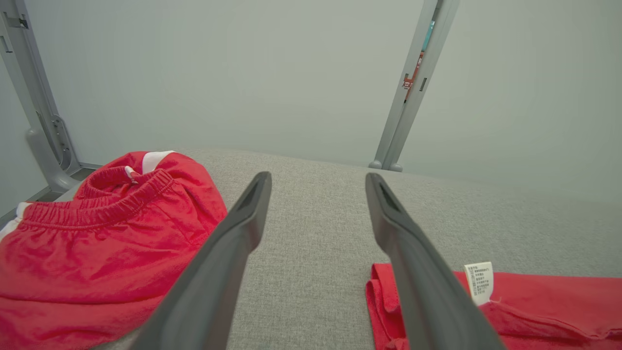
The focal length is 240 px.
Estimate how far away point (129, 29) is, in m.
0.57
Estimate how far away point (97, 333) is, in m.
0.14
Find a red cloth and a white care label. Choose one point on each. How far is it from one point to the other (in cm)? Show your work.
Red cloth: at (98, 251), depth ≈ 18.1 cm
White care label: at (478, 271), depth ≈ 18.1 cm
Offset in the image plane ≈ 29.9 cm
Depth offset = 18.1 - 18.1 = 0.0 cm
Straight-line distance = √(offset in the image plane² + depth offset²) = √(29.9² + 0.0²) = 29.9 cm
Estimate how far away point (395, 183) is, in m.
0.39
